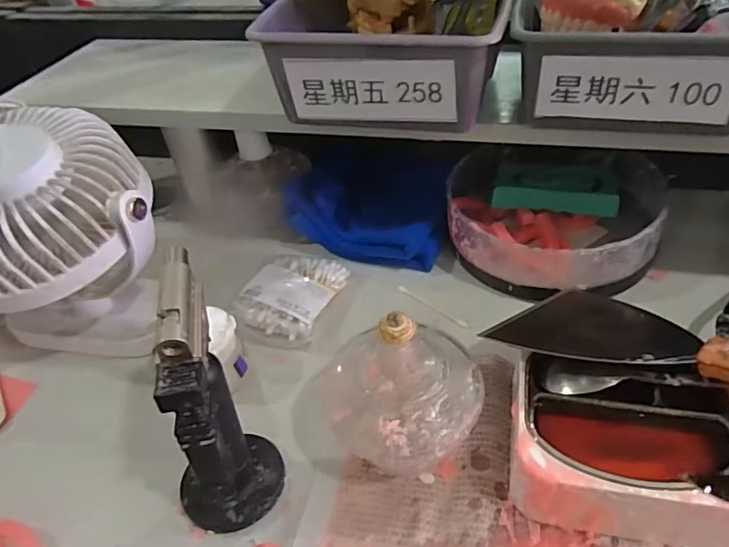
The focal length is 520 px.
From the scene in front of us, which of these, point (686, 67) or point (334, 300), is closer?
point (686, 67)

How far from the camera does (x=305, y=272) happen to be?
43.8cm

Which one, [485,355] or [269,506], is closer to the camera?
[269,506]

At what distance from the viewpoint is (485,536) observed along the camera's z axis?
284 millimetres

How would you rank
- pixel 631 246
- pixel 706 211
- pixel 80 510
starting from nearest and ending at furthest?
pixel 80 510, pixel 631 246, pixel 706 211

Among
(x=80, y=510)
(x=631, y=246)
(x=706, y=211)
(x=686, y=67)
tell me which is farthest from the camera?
(x=706, y=211)

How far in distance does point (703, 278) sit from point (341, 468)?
0.332 m

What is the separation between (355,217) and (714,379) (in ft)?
1.004

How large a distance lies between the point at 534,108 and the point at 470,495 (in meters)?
0.245

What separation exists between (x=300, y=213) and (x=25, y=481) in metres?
0.274

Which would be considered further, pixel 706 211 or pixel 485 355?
pixel 706 211

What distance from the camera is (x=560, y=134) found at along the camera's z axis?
350mm

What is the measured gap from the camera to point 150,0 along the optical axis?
2.177ft

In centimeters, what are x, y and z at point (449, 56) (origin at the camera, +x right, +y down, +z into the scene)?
(5.2, -13.1, 31.1)

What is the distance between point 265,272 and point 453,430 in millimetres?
223

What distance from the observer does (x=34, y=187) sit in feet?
1.079

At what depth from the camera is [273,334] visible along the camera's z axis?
0.406 meters

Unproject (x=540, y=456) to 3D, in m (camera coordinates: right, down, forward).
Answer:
(0.092, 0.096, 0.265)

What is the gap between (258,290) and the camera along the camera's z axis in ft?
1.374

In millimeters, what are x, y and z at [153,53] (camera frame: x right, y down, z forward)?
(-212, -222, 537)

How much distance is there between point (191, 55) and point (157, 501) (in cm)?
41.6

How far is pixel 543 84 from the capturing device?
0.320 m

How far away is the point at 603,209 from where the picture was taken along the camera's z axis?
0.444 metres
